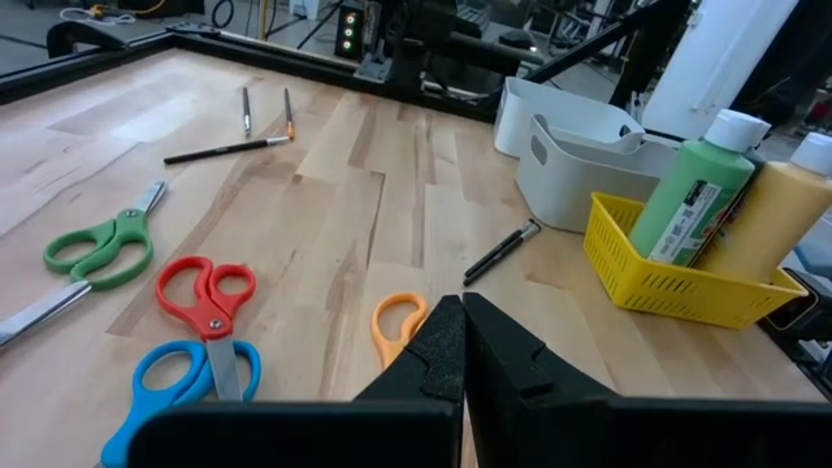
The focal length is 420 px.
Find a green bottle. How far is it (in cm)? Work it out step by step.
Position in the image: (703, 181)
Edges: (655, 261), (744, 114)
Apparent span = √((744 - 655)² + (261 - 114)²) = 172 px
Actual span ≈ 11.7 cm
Distance from the camera = focal length · actual span / apparent span = 420 · 11.7 / 172 = 28.6 cm
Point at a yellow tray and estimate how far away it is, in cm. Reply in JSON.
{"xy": [666, 290], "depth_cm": 33.1}
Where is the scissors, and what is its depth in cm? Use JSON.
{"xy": [189, 390], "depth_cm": 20.0}
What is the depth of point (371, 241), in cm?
34.8
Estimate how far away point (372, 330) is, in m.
0.27
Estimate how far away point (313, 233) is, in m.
0.34
